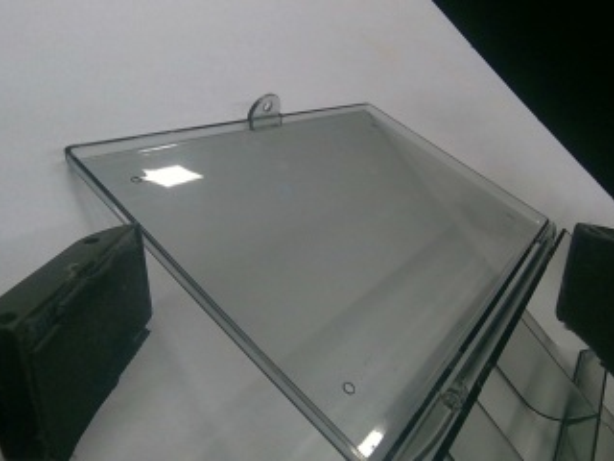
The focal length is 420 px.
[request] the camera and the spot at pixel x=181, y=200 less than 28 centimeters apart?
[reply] yes
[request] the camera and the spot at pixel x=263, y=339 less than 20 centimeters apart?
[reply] yes
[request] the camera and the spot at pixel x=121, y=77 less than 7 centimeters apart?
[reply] no
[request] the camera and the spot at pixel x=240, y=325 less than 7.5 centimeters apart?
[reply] no
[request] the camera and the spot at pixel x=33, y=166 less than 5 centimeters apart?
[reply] no
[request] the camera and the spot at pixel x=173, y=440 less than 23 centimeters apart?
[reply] yes
